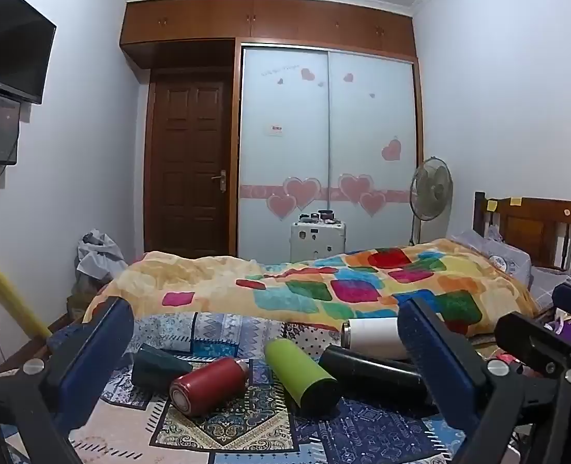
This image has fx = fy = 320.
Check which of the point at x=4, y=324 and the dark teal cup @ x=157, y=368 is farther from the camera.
point at x=4, y=324

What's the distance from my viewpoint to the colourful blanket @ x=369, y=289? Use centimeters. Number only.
105.4

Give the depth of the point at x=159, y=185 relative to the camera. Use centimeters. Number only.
283.4

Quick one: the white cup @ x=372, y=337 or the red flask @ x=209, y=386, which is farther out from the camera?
white cup

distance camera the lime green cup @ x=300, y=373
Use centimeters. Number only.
42.3

